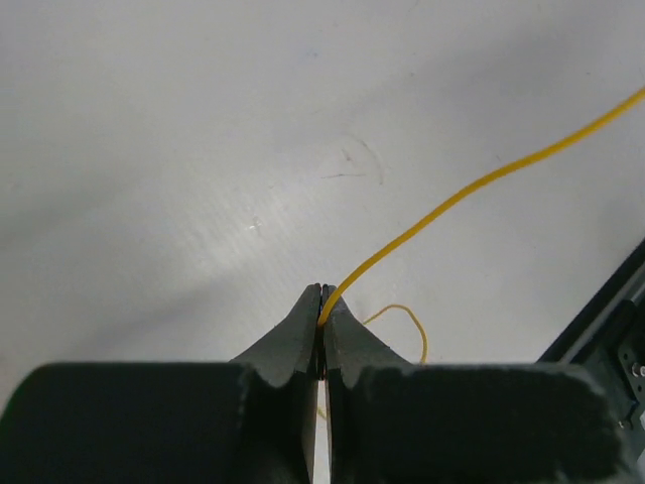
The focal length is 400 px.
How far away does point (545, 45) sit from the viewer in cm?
35.1

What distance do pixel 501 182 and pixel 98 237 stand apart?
11.47 inches

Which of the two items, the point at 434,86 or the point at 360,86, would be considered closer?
the point at 360,86

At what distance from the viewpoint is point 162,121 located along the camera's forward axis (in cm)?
21.3

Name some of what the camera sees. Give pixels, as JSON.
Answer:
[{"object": "yellow cable", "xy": [484, 180]}]

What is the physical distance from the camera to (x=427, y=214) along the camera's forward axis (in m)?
0.288

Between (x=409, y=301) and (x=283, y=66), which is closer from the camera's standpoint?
(x=283, y=66)

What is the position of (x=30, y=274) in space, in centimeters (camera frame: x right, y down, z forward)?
(-14.0, 1.3, 18.6)

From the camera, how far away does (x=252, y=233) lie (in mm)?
233

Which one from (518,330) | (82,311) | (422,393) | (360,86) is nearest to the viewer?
(422,393)

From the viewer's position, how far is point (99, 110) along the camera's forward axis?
0.200m

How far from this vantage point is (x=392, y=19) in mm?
280

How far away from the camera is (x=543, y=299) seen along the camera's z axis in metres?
0.342

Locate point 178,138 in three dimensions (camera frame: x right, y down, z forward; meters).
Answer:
(-0.080, -0.060, 0.216)

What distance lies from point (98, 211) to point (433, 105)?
23.5 cm

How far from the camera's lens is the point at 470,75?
0.310m

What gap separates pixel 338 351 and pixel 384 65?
9.68 inches

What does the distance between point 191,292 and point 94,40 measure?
139mm
